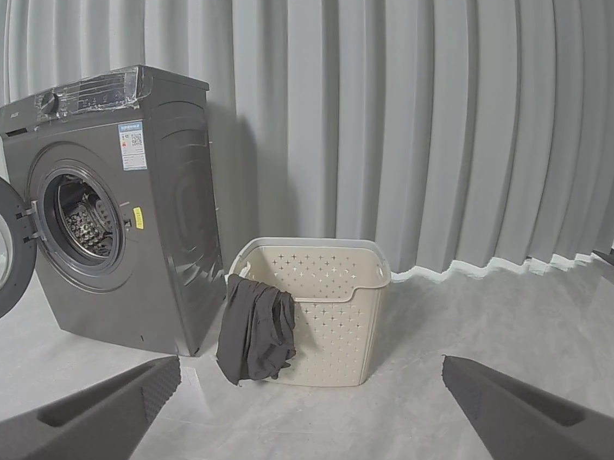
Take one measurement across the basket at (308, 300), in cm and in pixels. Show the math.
Actual span ≈ 42.0 cm
Edges: (307, 385), (310, 239)
Span in pixels = √((310 − 307)² + (385 − 239)²) = 146 px
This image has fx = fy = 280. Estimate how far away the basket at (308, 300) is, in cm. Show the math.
Depth = focal length × actual span / span in pixels = 280 × 42.0 / 146 = 80.5 cm
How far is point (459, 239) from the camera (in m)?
1.255
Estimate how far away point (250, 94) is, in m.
1.046
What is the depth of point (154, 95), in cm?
59.3
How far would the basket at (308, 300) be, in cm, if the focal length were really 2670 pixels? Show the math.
Depth = focal length × actual span / span in pixels = 2670 × 42.0 / 146 = 768.1 cm
